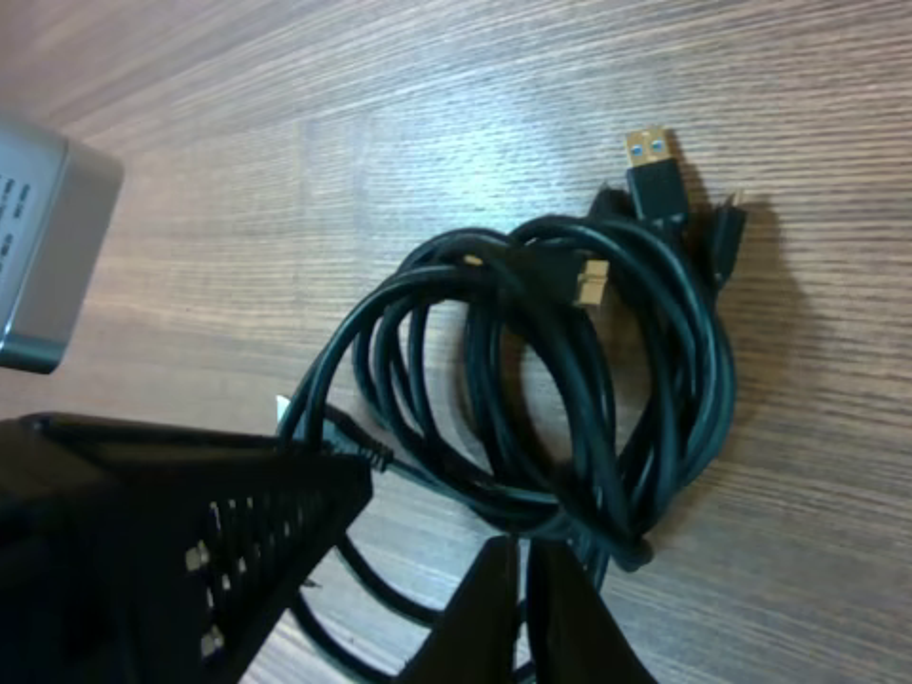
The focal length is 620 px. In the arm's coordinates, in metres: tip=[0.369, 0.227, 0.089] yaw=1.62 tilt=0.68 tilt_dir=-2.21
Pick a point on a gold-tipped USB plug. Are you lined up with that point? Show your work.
Gold-tipped USB plug: at (650, 168)
Where the gripper would land if lowered straight down: (678, 477)
Gap right in the image ≈ -0.015 m
Gap up in the image ≈ 0.083 m
Image right, in the arm's axes = (cos(yaw), sin(yaw)) = (cos(1.62), sin(1.62)) = (-0.049, 0.999)
Image up, in the arm's axes = (-sin(yaw), cos(yaw)) = (-0.999, -0.049)
Move = gap right * image right + gap up * image up = -0.015 * (-0.049, 0.999) + 0.083 * (-0.999, -0.049) = (-0.082, -0.019) m
New position = tip + move = (0.369, 0.227) + (-0.082, -0.019) = (0.287, 0.208) m
Length of the move = sqrt((-0.082)^2 + (-0.019)^2) = 0.084 m
Lined up (within 0.02 m)? 0.084 >= 0.02, so no
